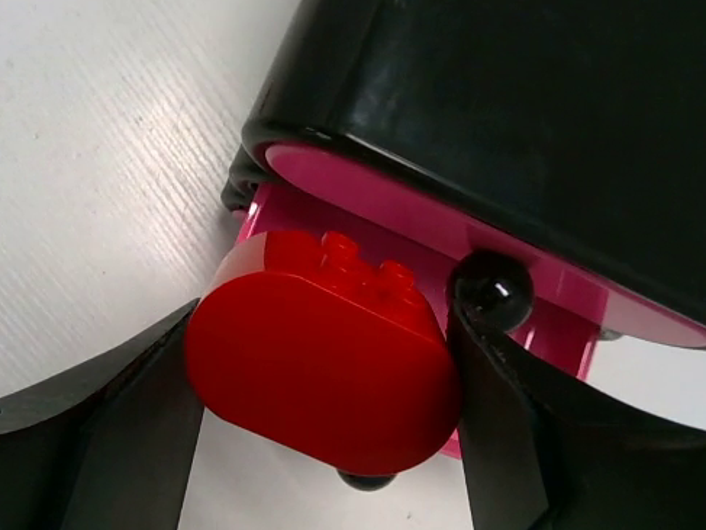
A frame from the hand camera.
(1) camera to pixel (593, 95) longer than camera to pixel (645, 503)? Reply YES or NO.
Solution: YES
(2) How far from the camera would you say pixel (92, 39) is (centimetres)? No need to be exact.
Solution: 31 cm
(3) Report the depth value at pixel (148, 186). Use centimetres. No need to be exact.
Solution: 31 cm
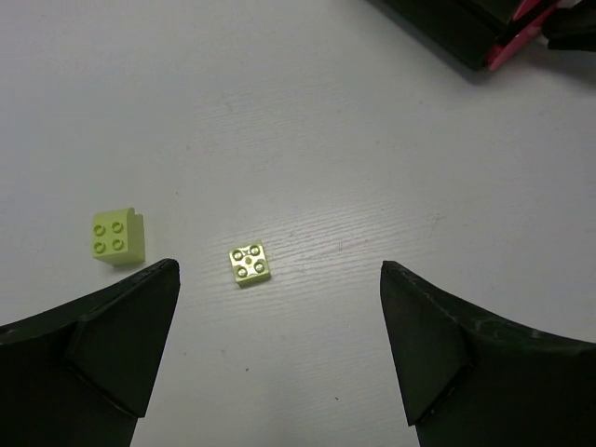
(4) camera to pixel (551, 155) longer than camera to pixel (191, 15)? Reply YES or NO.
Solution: NO
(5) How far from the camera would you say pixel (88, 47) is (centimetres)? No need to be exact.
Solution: 43 cm
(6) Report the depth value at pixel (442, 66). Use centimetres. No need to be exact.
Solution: 41 cm
